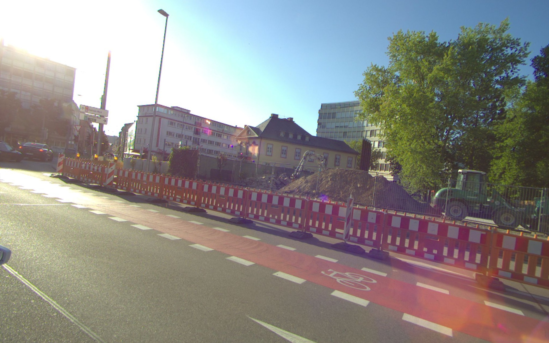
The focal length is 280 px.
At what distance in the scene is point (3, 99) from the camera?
5207 cm

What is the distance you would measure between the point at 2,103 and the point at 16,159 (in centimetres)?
4505

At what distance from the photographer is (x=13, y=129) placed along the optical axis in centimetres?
5909

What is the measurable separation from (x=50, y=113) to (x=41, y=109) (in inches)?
253

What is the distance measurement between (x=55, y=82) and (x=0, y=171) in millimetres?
63186

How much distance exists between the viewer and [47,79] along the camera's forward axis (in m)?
62.6

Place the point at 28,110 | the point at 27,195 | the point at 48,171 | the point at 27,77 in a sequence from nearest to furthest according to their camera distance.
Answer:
the point at 27,195 < the point at 48,171 < the point at 28,110 < the point at 27,77

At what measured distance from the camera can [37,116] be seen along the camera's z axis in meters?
56.6

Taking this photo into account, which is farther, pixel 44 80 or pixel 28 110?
pixel 44 80

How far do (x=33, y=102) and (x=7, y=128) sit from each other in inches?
296

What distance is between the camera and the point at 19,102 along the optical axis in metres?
54.5

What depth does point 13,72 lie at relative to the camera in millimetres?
58125

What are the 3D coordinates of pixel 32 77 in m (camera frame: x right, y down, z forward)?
(-52.17, -21.06, 60.58)

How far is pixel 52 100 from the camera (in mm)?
60006

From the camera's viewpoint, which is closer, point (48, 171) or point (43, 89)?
point (48, 171)

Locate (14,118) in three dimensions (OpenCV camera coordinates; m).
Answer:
(-50.93, -11.34, 55.04)

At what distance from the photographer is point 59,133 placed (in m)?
59.3

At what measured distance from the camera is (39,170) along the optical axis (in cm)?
1893

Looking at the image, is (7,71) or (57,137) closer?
(7,71)

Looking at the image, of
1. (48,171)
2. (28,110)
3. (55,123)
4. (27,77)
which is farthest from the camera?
(27,77)

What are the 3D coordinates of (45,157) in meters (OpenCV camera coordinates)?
(-22.38, -1.99, 27.40)

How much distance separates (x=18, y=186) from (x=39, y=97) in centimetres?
6862

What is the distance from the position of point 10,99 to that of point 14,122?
4.49 metres
